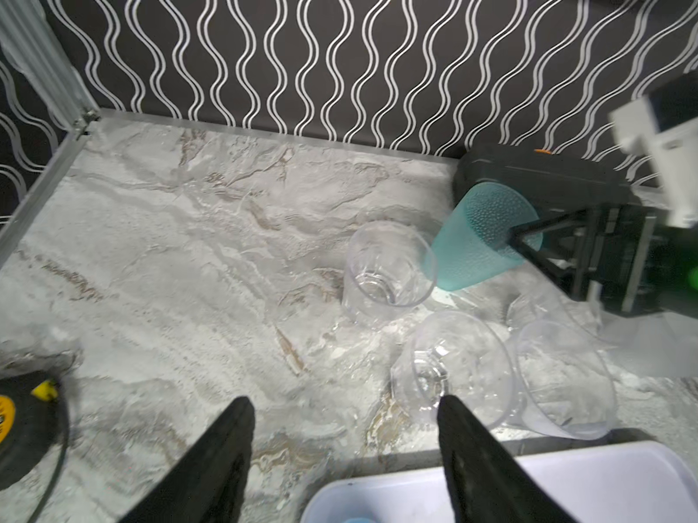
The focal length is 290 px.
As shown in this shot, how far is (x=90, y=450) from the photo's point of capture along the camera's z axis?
236mm

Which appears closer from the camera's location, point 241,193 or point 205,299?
point 205,299

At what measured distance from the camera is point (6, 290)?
0.277 metres

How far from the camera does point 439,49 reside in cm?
37.8

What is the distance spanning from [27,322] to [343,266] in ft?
0.989

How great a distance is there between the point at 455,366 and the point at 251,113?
0.433 m

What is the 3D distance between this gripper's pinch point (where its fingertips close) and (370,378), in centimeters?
21.1

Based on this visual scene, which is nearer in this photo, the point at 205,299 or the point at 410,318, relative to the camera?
the point at 205,299

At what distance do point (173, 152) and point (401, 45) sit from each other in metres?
0.332

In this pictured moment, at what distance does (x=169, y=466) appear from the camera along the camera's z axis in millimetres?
240

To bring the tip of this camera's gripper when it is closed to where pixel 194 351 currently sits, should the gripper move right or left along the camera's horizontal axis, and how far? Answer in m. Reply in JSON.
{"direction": "left", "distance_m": 0.146}

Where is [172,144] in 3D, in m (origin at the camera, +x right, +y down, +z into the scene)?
(-0.242, -0.151, 0.395)

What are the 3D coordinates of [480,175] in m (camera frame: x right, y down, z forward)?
(0.170, -0.105, 0.375)

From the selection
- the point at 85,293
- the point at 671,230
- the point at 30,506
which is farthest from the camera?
the point at 85,293

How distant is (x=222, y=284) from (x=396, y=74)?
349mm

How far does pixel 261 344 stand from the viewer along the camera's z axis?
295mm

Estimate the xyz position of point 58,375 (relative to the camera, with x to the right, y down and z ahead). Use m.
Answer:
(-0.248, 0.091, 0.254)

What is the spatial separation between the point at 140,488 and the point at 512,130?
2.014ft

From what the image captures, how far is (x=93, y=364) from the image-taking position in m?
0.263

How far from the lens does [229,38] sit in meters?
0.364

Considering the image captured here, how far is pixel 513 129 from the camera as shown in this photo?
0.475m

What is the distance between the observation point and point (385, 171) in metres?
0.441

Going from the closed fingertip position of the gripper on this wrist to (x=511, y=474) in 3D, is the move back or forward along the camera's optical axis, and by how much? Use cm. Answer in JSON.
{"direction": "back", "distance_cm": 3.3}

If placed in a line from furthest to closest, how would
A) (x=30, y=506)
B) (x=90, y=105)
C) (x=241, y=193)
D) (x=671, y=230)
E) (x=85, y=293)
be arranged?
(x=90, y=105), (x=241, y=193), (x=85, y=293), (x=30, y=506), (x=671, y=230)

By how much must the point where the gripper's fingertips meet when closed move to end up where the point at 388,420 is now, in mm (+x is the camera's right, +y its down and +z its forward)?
(37, 94, 186)

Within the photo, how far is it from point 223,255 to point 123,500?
0.205 meters
